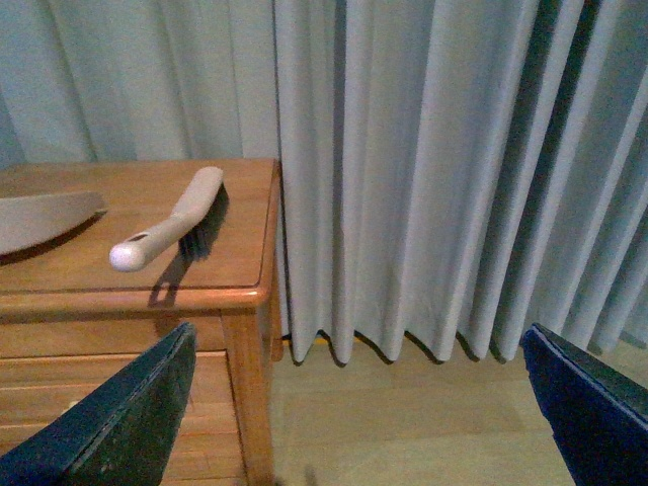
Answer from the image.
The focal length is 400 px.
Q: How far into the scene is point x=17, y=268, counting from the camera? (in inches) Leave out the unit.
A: 17.2
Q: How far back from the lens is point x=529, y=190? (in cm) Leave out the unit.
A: 78.8
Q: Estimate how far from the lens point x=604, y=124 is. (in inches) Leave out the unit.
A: 27.6
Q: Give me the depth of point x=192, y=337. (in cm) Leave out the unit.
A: 10.1
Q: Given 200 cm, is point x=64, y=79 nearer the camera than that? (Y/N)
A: Y
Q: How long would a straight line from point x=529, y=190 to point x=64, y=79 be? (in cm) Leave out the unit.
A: 86.5
